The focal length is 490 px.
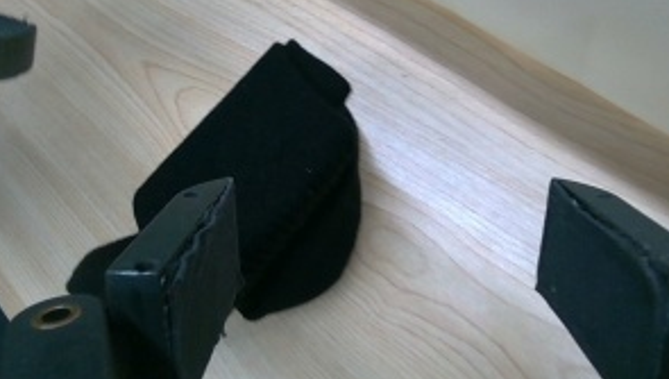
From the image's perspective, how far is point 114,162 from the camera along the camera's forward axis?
0.235 metres

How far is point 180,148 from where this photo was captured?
0.207 metres

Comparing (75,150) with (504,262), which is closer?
(504,262)

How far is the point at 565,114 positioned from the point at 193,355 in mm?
155

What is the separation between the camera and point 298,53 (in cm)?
20.3

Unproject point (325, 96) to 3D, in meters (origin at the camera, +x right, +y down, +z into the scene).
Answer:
(-0.003, -0.036, 0.191)

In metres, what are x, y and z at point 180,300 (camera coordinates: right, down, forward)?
(-0.022, 0.016, 0.070)

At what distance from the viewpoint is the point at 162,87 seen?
24.1 centimetres

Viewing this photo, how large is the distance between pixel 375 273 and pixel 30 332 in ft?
0.423

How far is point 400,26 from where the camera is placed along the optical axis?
0.689 ft

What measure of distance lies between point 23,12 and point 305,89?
21.2 cm

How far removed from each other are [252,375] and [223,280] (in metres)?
0.108

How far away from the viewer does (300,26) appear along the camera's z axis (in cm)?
22.7

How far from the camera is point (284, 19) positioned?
231 mm

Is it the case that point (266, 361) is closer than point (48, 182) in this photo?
Yes

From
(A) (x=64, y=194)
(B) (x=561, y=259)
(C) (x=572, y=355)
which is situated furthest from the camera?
(A) (x=64, y=194)

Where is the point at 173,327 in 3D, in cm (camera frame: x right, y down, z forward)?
(-2.2, 1.9, 6.9)

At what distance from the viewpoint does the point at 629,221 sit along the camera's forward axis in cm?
7.7

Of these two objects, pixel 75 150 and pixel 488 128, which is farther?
pixel 75 150

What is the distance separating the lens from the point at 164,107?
0.776ft

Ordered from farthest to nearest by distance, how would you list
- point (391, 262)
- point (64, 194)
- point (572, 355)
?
point (64, 194) → point (391, 262) → point (572, 355)

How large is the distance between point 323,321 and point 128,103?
148 mm

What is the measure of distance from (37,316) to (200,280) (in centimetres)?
2.2
